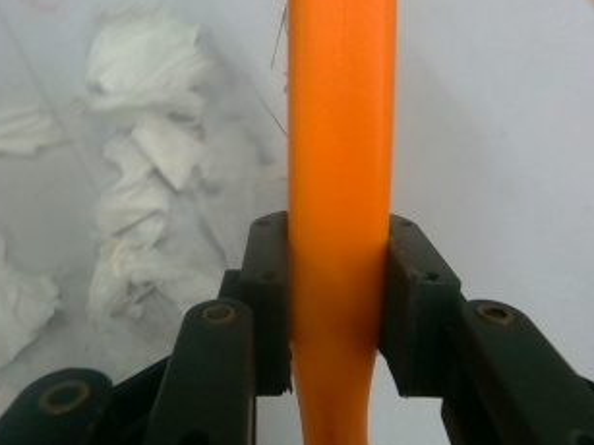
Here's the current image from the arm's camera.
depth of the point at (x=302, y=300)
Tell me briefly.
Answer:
Somewhere near 0.092 m.
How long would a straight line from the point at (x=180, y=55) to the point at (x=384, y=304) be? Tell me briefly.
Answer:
Roughly 0.177 m in a straight line.
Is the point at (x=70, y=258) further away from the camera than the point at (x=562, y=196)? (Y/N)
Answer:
N
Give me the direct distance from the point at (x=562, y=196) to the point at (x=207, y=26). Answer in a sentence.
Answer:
I get 0.208 m.
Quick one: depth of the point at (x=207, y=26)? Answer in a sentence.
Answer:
The camera is 0.219 m from the point at (x=207, y=26).
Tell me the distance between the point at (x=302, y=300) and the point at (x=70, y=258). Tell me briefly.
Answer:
~0.144 m
